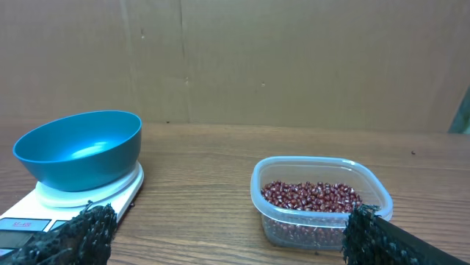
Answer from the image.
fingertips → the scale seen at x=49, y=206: 342 mm
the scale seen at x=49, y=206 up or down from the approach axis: down
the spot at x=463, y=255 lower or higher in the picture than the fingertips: lower
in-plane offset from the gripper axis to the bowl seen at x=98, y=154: left: 172 mm, down: 81 mm
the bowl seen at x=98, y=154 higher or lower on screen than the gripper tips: higher
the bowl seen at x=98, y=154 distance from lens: 301 mm
